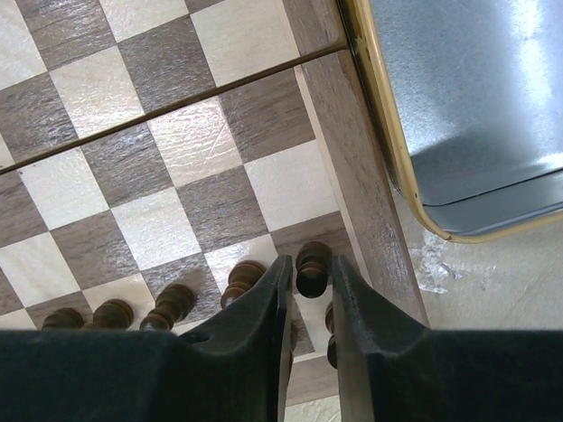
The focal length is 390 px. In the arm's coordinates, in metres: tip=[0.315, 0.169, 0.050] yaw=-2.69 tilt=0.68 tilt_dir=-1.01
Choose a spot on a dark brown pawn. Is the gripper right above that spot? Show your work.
Dark brown pawn: pixel (174, 303)
Going straight down, the gripper lands at: (312, 263)
Offset right in the picture ≈ -0.058 m
Offset up in the picture ≈ -0.021 m
Picture right, in the arm's axes = (cos(yaw), sin(yaw)) = (cos(-2.69), sin(-2.69)) = (-0.900, -0.436)
Picture up, in the arm's axes = (-sin(yaw), cos(yaw)) = (0.436, -0.900)
Move = offset right × picture right + offset up × picture up = -0.058 × (-0.900, -0.436) + (-0.021) × (0.436, -0.900) = (0.043, 0.044) m
Goal = tip + move = (0.315, 0.169) + (0.043, 0.044) = (0.358, 0.213) m
Distance to move = √(0.043² + 0.044²) = 0.062 m
Lined up (within 0.02 m)? 0.062 ≥ 0.02, so no
